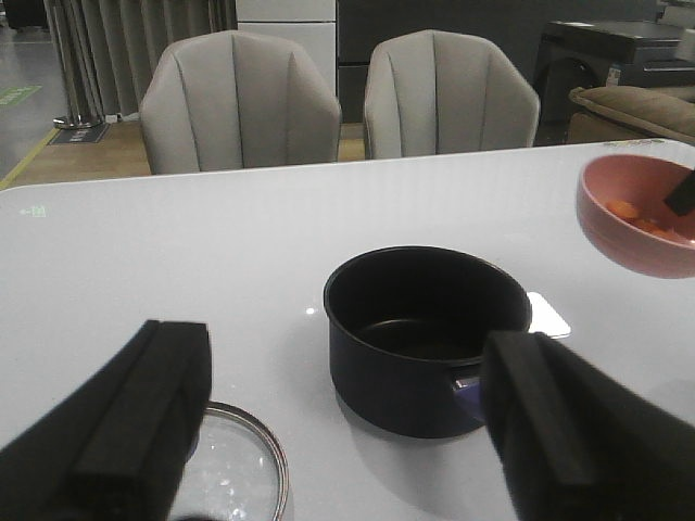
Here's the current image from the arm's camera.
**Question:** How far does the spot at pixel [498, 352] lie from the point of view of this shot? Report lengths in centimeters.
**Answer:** I'd estimate 10.0 centimeters.

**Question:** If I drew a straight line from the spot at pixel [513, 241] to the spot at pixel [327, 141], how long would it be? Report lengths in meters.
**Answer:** Roughly 0.736 meters in a straight line.

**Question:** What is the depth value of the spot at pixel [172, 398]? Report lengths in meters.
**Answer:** Somewhere near 0.084 meters.

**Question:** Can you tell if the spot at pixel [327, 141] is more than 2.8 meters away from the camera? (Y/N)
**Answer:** N

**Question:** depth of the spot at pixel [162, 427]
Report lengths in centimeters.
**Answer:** Close to 8.0 centimeters.

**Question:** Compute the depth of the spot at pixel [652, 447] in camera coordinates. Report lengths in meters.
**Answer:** That's 0.069 meters.

